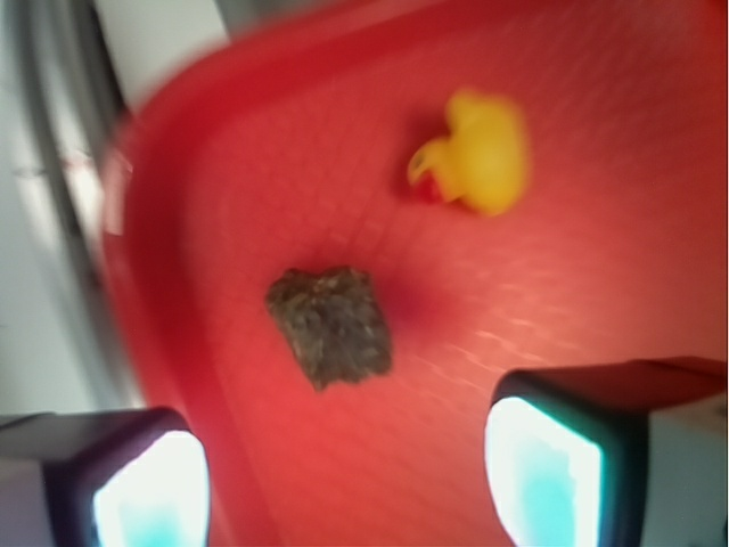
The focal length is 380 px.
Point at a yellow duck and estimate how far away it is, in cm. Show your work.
Position in the image: (476, 165)
Opposite edges: (461, 200), (485, 96)
Size in pixels = √((485 − 461)² + (200 − 96)²) = 107 px
Actual size ≈ 2.7 cm
Depth = focal length × actual size ÷ size in pixels = 380 × 2.7 ÷ 107 = 9.6 cm
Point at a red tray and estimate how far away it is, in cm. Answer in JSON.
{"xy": [259, 168], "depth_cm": 11.8}
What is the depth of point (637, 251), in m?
0.11
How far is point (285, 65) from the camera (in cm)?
10.7
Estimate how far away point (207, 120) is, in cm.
11.3
